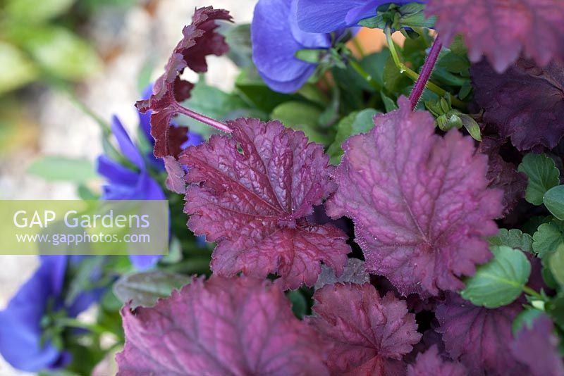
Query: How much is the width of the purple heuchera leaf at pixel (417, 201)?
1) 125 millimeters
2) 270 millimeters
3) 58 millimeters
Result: 3
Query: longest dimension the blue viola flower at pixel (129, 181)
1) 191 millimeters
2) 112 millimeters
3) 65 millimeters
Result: 3
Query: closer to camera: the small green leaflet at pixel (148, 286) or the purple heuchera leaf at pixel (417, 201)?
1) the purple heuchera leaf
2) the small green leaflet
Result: 1
